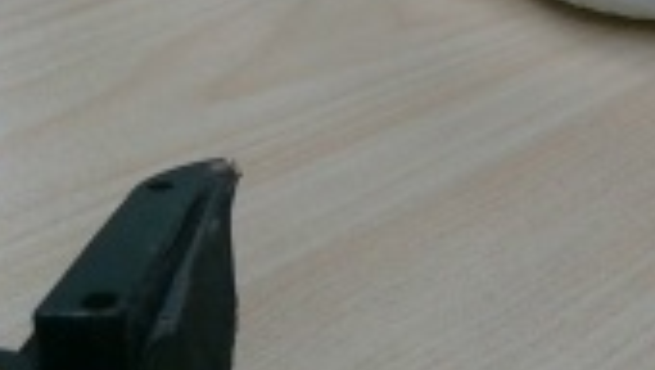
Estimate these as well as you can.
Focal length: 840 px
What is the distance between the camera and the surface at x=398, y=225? I'd estimate 7 inches.
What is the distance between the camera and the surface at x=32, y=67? I'd estimate 8 inches.
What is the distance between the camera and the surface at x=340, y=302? I'd estimate 6 inches.
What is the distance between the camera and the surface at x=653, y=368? I'd estimate 6 inches.
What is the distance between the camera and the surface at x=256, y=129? I'd estimate 7 inches.
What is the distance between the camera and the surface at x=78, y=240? I'd estimate 6 inches.
